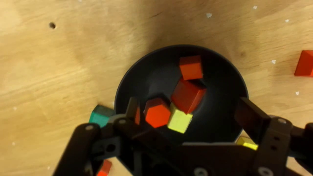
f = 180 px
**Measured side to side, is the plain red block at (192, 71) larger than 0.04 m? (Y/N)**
N.

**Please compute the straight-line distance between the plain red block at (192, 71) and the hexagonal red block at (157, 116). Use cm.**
8.3 cm.

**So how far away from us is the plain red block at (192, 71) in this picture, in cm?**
25.3 cm.

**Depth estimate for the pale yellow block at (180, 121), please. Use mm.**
273 mm.

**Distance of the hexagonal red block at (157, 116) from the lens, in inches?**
10.6 in.

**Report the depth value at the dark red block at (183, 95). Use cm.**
27.0 cm.

